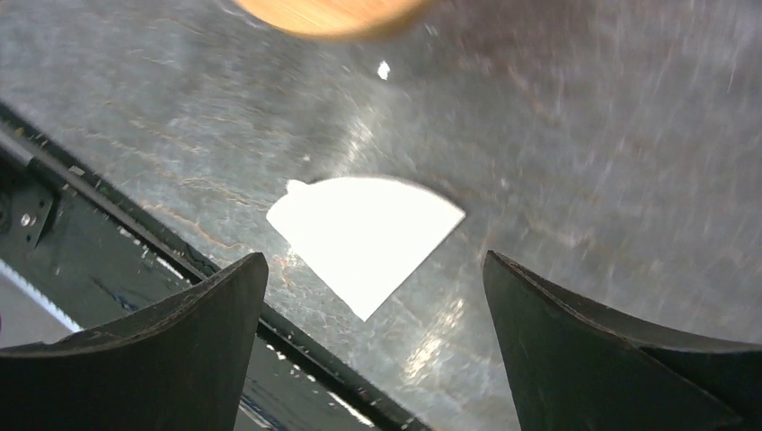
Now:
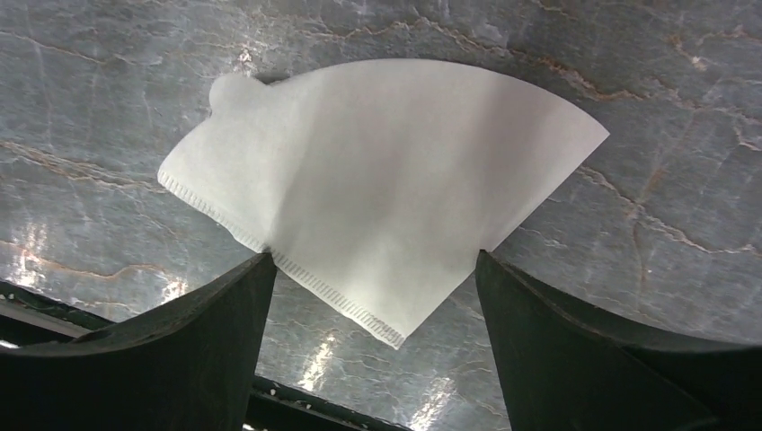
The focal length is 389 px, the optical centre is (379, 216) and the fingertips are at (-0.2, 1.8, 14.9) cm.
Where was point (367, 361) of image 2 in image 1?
[338, 318]
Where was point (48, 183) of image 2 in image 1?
[218, 199]
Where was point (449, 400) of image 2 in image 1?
[379, 354]
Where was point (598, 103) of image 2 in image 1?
[458, 197]
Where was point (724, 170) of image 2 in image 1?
[526, 239]
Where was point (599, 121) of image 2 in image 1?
[461, 207]
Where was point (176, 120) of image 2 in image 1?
[274, 180]
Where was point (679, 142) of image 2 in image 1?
[500, 221]
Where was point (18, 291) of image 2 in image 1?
[187, 248]
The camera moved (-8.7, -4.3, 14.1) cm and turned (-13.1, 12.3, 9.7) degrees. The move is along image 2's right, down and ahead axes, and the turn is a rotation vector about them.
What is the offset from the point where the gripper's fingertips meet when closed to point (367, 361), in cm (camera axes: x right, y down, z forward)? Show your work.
Same point in image 1: (338, 318)
Lens distortion: small
Corrected for the turn = (338, 318) rotated by (13.1, -12.3, -9.7) degrees = (264, 242)
Parallax in y = 242 − 361 = -119 px
Pixels from centre = 242 − 216 = 26 px
Depth = (focal length × move down − pixels from centre × move ahead) / parallax = (389 × (-4.3) − 26 × 14.1) / (-119) = (-1672.7 − 366.6) / (-119) = -2039.3 / (-119) = 17.1 cm
Right of the camera = (x − centre x) × depth / focal length = (367 − 379) × 17.1 / 389 = -0.5 cm
Down from the camera = (y − centre y) × depth / focal length = (361 − 216) × 17.1 / 389 = 6.4 cm
Offset = (right, down, depth) − fingertips = (-0.5, 6.4, 17.1) − (-0.2, 1.8, 14.9) = (-0.3, 4.6, 2.2) cm
Is that point where the fingertips would close? no
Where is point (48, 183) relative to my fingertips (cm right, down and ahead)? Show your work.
Same point in image 1: (218, 199)
Lens distortion: small
Corrected for the turn = (218, 199) rotated by (13.1, -12.3, -9.7) degrees = (93, 140)
Parallax in x = 93 − 48 = 45 px
Pixels from centre = 93 − 379 = -286 px
Depth = (focal length × move right − pixels from centre × move ahead) / parallax = (389 × (-8.7) − (-286) × 14.1) / 45 = (-3384.3 − (-4032.6)) / 45 = 648.3 / 45 = 14.4 cm
Right of the camera ≈ -12.5 cm
Down from the camera ≈ -1.2 cm
Offset = (right, down, depth) − fingertips = (-12.5, -1.2, 14.4) − (-0.2, 1.8, 14.9) = (-12.3, -3.0, -0.5) cm
Is that point where the fingertips would close? no
